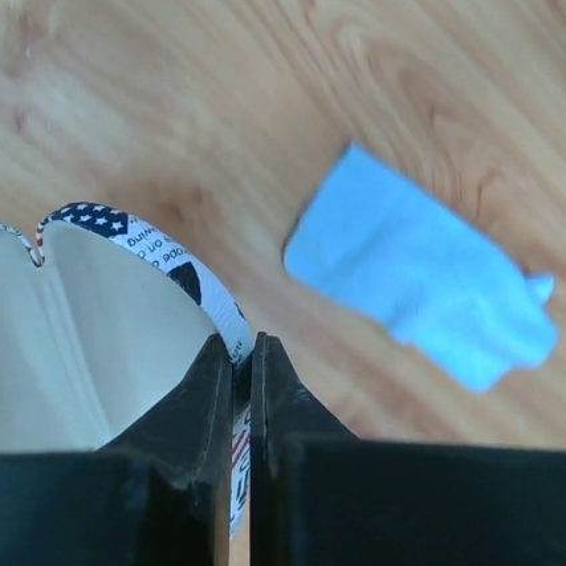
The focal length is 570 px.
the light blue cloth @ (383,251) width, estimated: 2.4 inches
